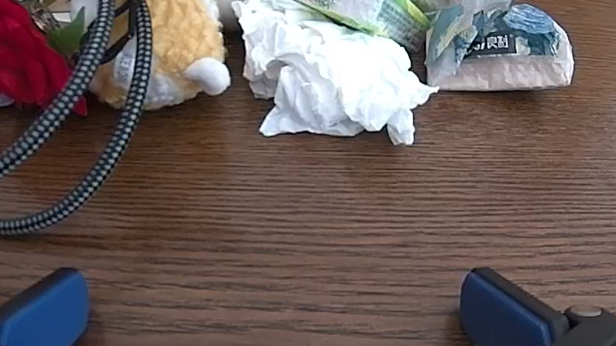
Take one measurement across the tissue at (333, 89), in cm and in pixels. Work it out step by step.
Physical size ≈ 6.8 cm
Endpoints: (246, 53), (413, 123)
Apparent size = √((413 − 246)² + (123 − 53)²) = 181 px
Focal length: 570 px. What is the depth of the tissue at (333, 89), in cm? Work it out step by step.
Depth = focal length × physical size / apparent size = 570 × 6.8 / 181 = 21.4 cm
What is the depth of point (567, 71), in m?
0.221
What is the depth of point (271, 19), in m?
0.225
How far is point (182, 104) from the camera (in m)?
0.233
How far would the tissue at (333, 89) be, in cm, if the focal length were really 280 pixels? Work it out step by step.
Depth = focal length × physical size / apparent size = 280 × 6.8 / 181 = 10.5 cm
